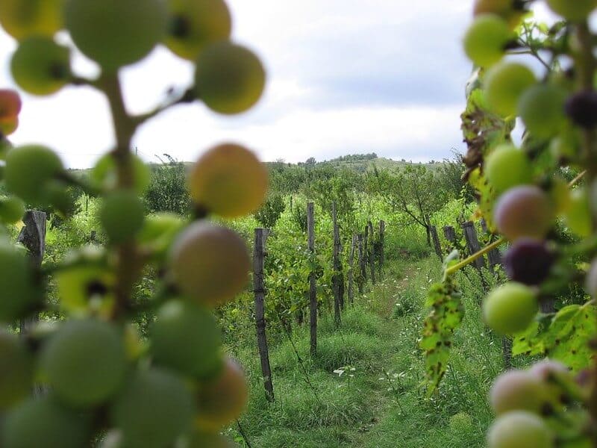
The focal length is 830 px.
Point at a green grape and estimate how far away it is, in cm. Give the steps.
Position in the image: (84, 362)
Edge pixels: (71, 405), (98, 320)
Apparent size = √((98 - 71)² + (405 - 320)²) = 89 px
Physical size ≈ 1.6 cm
Depth = focal length × physical size / apparent size = 830 × 1.6 / 89 = 14.9 cm
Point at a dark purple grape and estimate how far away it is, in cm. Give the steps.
Position in the image: (528, 261)
Edge pixels: (504, 265), (554, 257)
Apparent size = √((554 - 504)² + (265 - 257)²) = 51 px
Physical size ≈ 1.2 cm
Depth = focal length × physical size / apparent size = 830 × 1.2 / 51 = 19.5 cm
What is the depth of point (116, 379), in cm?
15.0
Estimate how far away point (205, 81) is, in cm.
16.6
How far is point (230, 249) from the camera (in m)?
0.158
